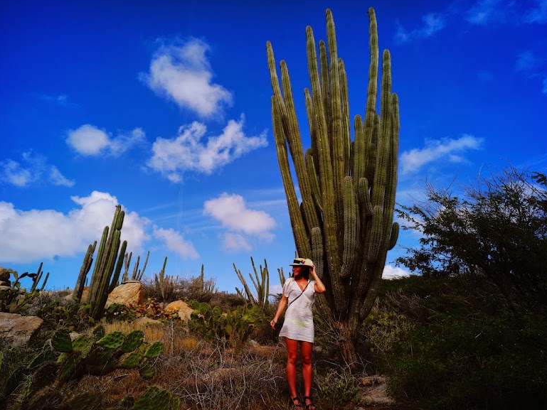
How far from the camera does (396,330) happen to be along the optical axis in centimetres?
660

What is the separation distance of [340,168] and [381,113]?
1270 mm

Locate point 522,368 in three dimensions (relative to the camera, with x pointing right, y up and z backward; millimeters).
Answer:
(2547, -1672, -3881)

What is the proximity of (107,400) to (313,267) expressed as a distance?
9.16 ft

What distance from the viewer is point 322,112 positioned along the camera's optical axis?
6.60 meters

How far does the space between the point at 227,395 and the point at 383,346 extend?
2.93 metres

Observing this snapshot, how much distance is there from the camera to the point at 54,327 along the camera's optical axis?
8103mm

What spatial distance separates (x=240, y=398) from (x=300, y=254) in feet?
8.20

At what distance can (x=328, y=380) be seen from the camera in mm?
5075

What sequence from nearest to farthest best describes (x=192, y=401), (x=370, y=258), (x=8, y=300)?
(x=192, y=401)
(x=370, y=258)
(x=8, y=300)

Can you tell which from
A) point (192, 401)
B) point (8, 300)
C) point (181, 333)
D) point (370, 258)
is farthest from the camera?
point (8, 300)

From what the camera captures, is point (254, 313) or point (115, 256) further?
point (115, 256)

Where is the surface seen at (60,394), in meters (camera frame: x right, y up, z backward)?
(-1.97, -1.75, -3.51)

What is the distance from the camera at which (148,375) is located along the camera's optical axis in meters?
3.93

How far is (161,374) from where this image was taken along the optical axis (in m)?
5.07

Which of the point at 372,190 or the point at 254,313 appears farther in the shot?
the point at 254,313

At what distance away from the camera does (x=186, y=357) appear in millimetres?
5428

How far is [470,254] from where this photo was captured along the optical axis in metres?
7.80

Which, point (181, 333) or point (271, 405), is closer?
point (271, 405)

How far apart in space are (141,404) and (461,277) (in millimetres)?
7215

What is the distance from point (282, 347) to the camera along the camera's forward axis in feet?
21.4

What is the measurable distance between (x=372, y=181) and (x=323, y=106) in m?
1.59

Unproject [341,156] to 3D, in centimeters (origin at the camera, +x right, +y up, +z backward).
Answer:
(116, 82, -641)
